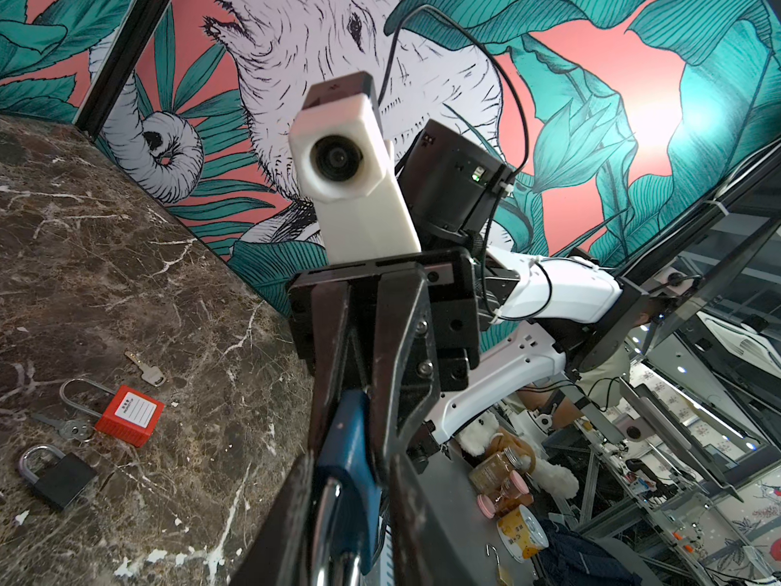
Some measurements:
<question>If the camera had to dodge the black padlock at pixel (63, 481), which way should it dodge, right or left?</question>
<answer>right</answer>
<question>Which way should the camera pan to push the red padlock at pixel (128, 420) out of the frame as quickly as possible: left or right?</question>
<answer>right</answer>
